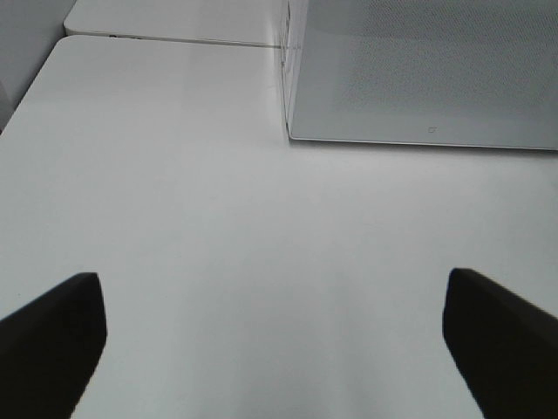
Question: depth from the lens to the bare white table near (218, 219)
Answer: 46.8 cm

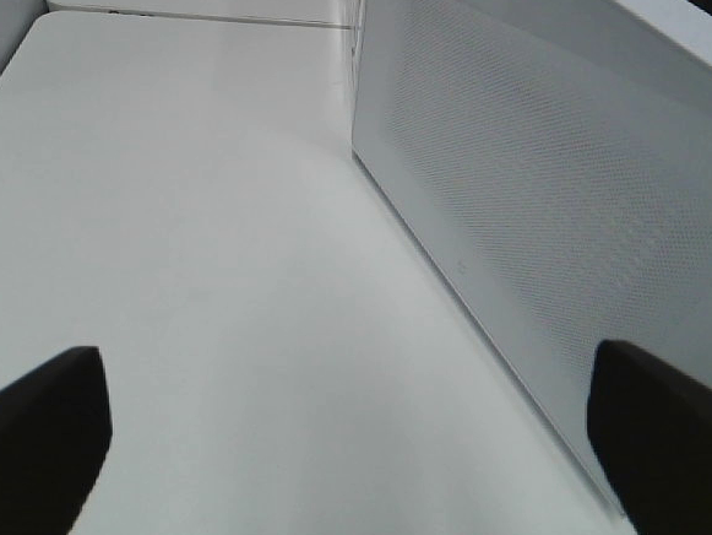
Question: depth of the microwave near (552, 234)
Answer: 32.1 cm

